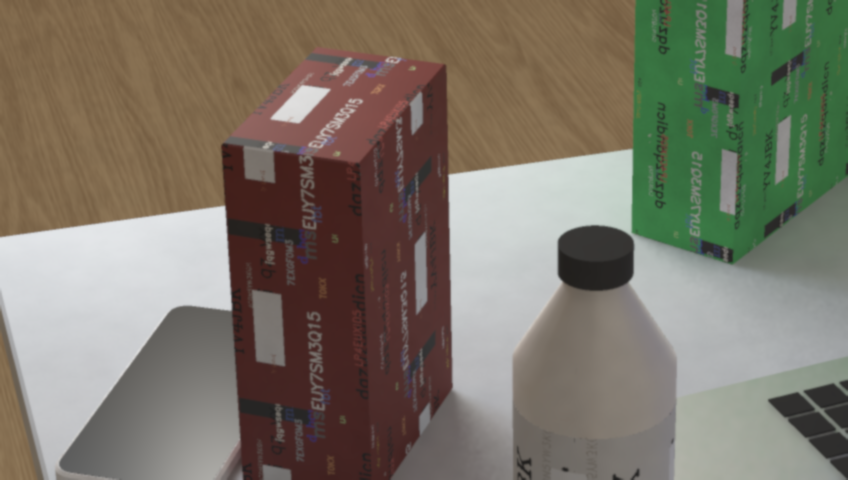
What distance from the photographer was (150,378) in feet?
4.121

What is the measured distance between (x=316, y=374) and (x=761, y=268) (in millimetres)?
307

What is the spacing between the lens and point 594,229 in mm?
1032

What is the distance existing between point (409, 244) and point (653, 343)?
6.69 inches

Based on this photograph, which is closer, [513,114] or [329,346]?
[329,346]

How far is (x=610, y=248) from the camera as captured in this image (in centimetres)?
101.8

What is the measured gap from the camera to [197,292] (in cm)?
134.6

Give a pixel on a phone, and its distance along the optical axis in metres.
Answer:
[166,408], 1.232 metres

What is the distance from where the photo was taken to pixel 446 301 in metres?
1.227

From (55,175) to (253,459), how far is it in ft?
6.244

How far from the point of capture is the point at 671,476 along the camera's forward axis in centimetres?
106.0

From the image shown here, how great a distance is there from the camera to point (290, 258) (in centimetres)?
112.4

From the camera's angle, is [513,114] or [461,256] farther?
[513,114]

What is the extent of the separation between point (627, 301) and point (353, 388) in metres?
0.168

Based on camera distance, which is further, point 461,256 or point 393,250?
point 461,256

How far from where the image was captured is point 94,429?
1217mm

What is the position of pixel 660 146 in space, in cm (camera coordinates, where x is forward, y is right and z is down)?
(135.6, 12.2, -4.8)

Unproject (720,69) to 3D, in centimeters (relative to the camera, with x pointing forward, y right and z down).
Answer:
(131.3, 14.8, -8.5)
